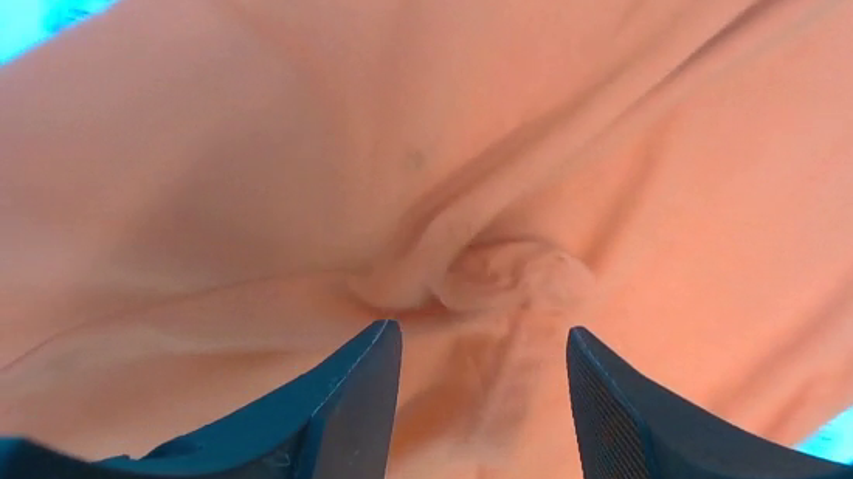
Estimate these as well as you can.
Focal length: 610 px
Input: Estimate how far the orange cloth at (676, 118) sits to the left or right of the gripper tips.
Output: right 6.7cm
Input: What's the approach-axis offset to the orange cloth from the fingertips?
Output: around 8.9cm
